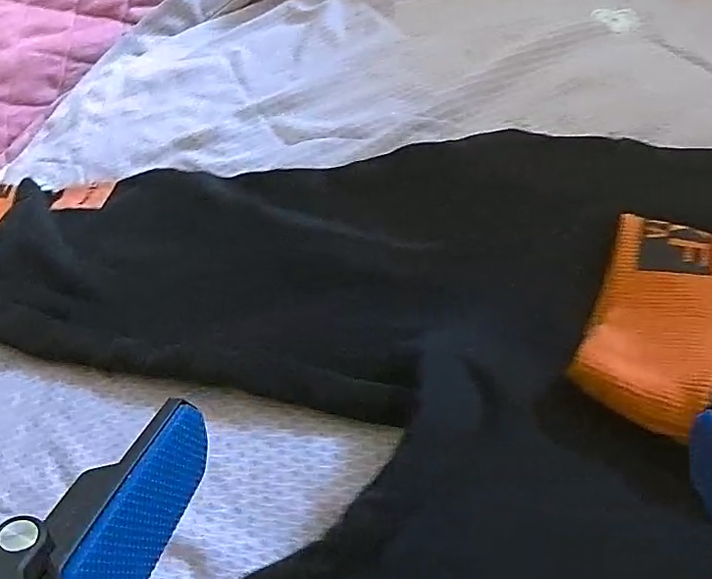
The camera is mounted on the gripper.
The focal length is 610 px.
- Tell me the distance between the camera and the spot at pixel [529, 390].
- Approx. 19.0 cm.
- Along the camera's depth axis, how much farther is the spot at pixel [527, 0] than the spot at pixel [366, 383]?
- Approx. 16.7 cm.
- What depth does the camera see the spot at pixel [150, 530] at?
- Approx. 9.6 cm.
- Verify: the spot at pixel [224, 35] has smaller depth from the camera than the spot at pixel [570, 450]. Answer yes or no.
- No.
